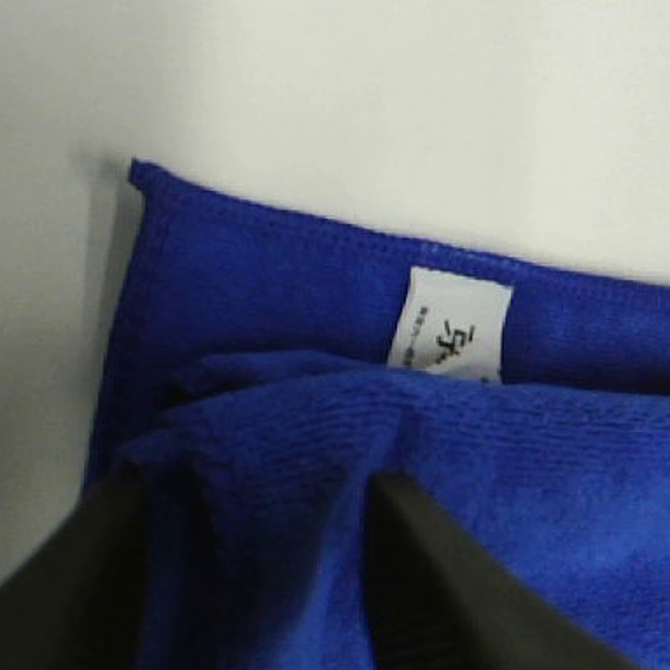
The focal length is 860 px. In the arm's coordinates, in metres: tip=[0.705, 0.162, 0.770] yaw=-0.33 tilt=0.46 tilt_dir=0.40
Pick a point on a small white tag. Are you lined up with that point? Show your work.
Small white tag: at (457, 324)
Going straight down, the gripper lands at: (251, 538)
Offset right in the picture ≈ 0.055 m
Offset up in the picture ≈ 0.026 m
Picture right, in the arm's axes = (cos(yaw), sin(yaw)) = (cos(-0.33), sin(-0.33)) = (0.946, -0.324)
Picture up, in the arm's axes = (-sin(yaw), cos(yaw)) = (0.324, 0.946)
Move = offset right × picture right + offset up × picture up = 0.055 × (0.946, -0.324) + 0.026 × (0.324, 0.946) = (0.060, 0.007) m
Goal = tip + move = (0.705, 0.162) + (0.060, 0.007) = (0.765, 0.169) m
Distance to move = √(0.060² + 0.007²) = 0.060 m
Lined up (within 0.02 m)? 0.060 ≥ 0.02, so no
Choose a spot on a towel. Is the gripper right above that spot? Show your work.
Towel: at (606, 508)
Going straight down, the gripper lands at: (251, 538)
Offset right in the picture ≈ 0.076 m
Offset up in the picture ≈ -0.007 m (as if seen from straight overhead; perspective puts the point's pixel above the landing spot)
Picture right, in the arm's axes = (cos(yaw), sin(yaw)) = (cos(-0.33), sin(-0.33)) = (0.946, -0.324)
Picture up, in the arm's axes = (-sin(yaw), cos(yaw)) = (0.324, 0.946)
Move = offset right × picture right + offset up × picture up = 0.076 × (0.946, -0.324) + (-0.007) × (0.324, 0.946) = (0.070, -0.031) m
Goal = tip + move = (0.705, 0.162) + (0.070, -0.031) = (0.775, 0.131) m
Distance to move = √(0.070² + (-0.031)²) = 0.077 m
Lined up (within 0.02 m)? 0.077 ≥ 0.02, so no
